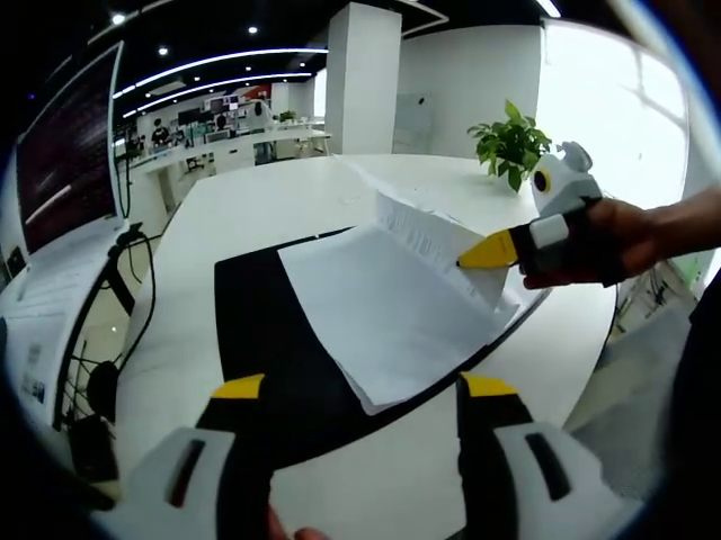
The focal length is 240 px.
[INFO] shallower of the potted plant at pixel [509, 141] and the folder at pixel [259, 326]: the folder
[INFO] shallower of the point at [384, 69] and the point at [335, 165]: the point at [335, 165]
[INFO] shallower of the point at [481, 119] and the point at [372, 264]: the point at [372, 264]
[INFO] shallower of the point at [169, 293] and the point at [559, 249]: the point at [559, 249]
